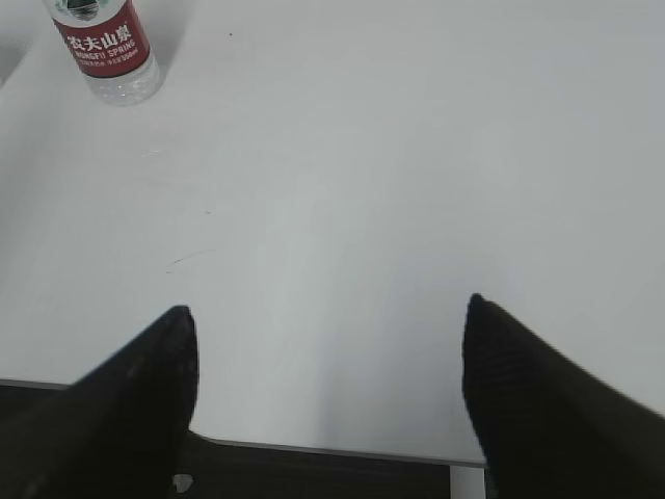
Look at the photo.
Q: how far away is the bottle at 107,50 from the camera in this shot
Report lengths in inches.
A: 16.4
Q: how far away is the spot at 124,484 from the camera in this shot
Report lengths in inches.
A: 3.2
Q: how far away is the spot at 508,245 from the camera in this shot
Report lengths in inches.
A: 14.9
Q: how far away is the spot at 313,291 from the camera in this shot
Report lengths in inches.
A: 14.2
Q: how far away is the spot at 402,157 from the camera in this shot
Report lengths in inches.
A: 16.7
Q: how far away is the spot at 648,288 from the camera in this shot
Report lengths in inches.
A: 14.0
